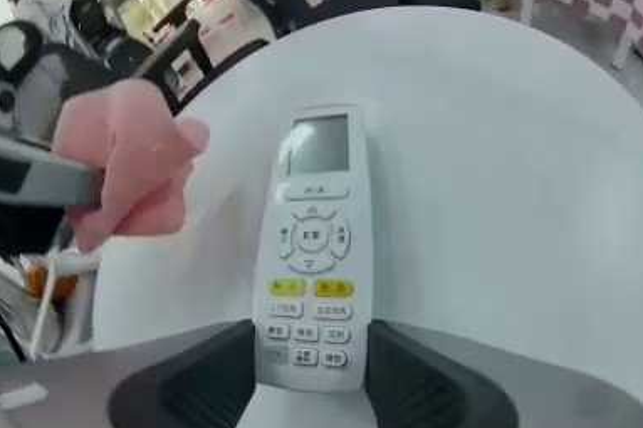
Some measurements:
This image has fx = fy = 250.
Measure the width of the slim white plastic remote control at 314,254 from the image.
Around 4.9 cm across.
